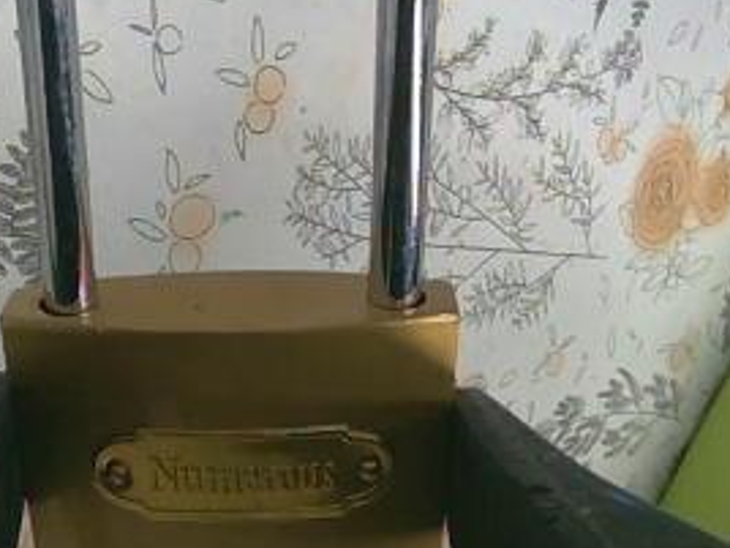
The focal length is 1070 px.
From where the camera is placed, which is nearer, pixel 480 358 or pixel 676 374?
pixel 480 358

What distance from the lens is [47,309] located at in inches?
5.09

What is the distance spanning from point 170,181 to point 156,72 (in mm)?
25

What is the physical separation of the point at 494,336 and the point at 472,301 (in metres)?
0.019

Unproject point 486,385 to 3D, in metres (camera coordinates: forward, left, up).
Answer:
(0.352, -0.038, -0.036)

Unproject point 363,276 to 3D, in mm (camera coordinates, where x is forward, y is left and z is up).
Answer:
(140, 0, 0)

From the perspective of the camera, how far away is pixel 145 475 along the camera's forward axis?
0.440 feet

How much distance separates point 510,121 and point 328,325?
208 millimetres

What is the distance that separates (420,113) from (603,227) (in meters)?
0.266

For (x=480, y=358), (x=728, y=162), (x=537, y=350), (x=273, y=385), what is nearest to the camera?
(x=273, y=385)

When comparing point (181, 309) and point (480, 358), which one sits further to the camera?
point (480, 358)

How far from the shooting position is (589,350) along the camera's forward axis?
39.2cm

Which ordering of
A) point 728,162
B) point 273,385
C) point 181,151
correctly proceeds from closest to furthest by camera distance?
1. point 273,385
2. point 181,151
3. point 728,162

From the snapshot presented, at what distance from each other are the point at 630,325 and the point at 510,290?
0.082m

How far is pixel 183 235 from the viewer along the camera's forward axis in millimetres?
247

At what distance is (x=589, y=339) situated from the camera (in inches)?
15.36

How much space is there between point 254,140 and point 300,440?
0.439 ft

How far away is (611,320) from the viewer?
1.305 ft

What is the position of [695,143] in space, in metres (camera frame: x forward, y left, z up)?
(0.407, -0.120, 0.048)

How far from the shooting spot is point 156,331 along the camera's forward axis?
0.127 meters

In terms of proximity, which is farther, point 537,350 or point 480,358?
point 537,350

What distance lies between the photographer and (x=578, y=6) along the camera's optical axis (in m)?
0.334

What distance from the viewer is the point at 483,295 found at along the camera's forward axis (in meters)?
0.338
